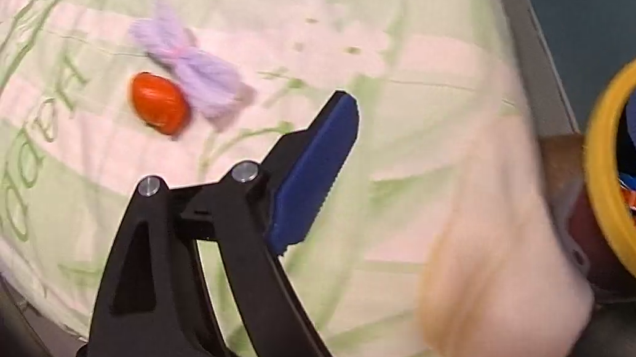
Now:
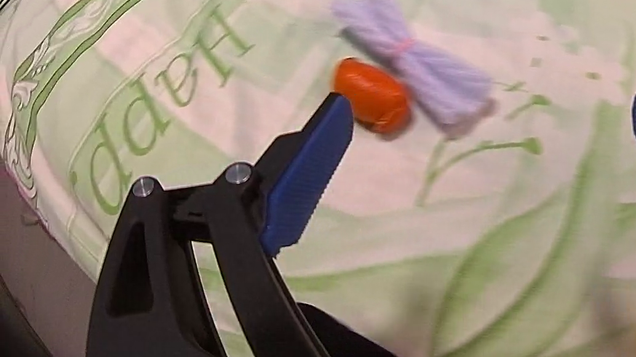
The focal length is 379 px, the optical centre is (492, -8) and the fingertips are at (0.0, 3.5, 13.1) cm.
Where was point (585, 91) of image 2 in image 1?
[342, 67]
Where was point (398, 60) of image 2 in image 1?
[175, 67]
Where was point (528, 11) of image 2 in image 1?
out of view
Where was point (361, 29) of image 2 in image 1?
[151, 45]
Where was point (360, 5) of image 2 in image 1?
[150, 24]
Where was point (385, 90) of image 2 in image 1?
[163, 96]
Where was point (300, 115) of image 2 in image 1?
[119, 130]
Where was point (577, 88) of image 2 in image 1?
[335, 66]
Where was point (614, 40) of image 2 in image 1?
[384, 9]
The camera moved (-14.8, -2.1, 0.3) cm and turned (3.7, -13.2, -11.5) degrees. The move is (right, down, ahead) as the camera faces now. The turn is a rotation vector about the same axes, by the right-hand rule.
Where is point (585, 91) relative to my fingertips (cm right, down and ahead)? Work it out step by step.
Match in image 1: (342, 67)
Lens distortion: too large to triangulate
Depth ≈ 31.3 cm
Right of the camera ≈ 8.0 cm
Down from the camera ≈ 8.6 cm
From the fingertips = (right, down, depth) - fingertips = (8.0, 8.6, 31.3) - (0.0, 3.5, 13.1) = (8.0, 5.1, 18.2) cm
Between the fingers? no
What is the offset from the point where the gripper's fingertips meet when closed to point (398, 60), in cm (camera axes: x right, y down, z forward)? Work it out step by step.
Match in image 1: (175, 67)
Lens distortion: too large to triangulate
Depth ≈ 28.3 cm
Right of the camera ≈ -7.3 cm
Down from the camera ≈ 5.3 cm
From the fingertips = (right, down, depth) - fingertips = (-7.3, 5.3, 28.3) - (0.0, 3.5, 13.1) = (-7.3, 1.8, 15.2) cm
Between the fingers? no
